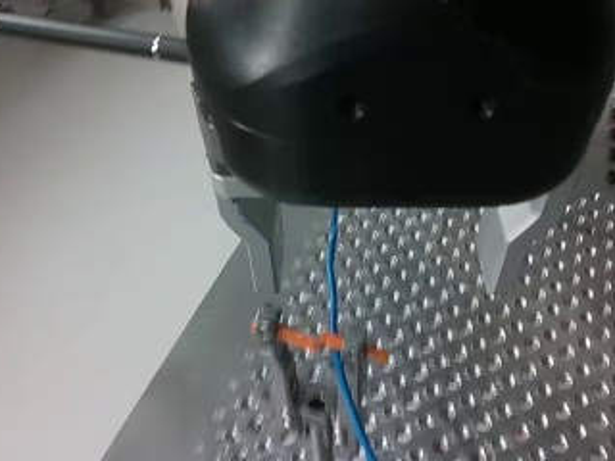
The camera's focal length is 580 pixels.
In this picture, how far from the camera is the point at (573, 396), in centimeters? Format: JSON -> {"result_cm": 32.3}
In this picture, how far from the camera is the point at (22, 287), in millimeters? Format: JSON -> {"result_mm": 1405}
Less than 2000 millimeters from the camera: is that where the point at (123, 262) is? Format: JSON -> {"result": true}
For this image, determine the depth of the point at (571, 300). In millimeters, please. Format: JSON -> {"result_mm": 374}
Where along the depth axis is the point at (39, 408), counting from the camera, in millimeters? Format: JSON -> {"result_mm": 1175}
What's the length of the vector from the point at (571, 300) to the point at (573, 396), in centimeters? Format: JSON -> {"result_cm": 7.4}
